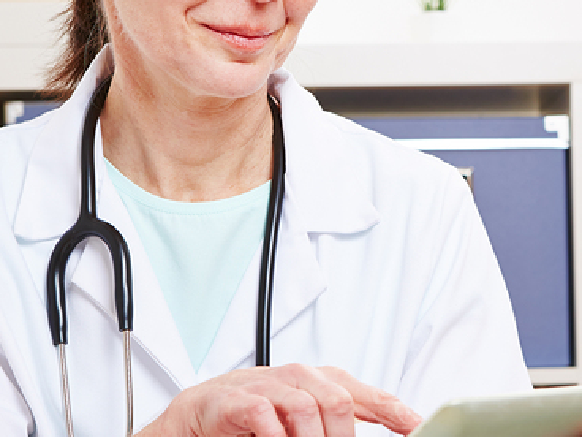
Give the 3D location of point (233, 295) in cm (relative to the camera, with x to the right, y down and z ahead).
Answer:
(-5, 7, 112)

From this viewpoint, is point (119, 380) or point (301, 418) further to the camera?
point (119, 380)

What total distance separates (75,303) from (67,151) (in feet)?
0.51

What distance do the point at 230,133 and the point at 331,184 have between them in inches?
4.4

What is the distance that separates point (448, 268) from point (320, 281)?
126mm

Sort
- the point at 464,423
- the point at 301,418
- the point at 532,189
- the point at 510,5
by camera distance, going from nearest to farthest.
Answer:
1. the point at 464,423
2. the point at 301,418
3. the point at 532,189
4. the point at 510,5

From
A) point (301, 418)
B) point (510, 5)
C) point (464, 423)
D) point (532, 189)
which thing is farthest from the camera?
point (510, 5)

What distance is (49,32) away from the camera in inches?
61.7

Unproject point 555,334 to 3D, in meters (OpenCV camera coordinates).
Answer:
(0.36, 0.16, 1.59)

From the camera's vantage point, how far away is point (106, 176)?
1140mm

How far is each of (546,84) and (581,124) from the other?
85 mm

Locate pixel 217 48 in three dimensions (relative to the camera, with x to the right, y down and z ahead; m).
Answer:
(-0.06, -0.15, 1.05)

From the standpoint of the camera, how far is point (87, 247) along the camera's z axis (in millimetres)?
1081

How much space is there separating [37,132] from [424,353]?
0.44m

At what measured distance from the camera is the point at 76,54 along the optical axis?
135cm

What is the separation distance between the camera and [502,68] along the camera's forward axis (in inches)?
61.5

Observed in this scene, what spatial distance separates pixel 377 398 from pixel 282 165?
432 millimetres

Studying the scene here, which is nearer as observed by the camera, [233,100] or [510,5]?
[233,100]

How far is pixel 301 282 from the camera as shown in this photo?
1.08m

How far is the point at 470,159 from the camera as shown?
5.20ft

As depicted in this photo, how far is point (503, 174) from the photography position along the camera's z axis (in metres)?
1.59

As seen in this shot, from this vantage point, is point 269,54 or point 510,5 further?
point 510,5

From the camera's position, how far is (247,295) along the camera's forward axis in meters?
1.09
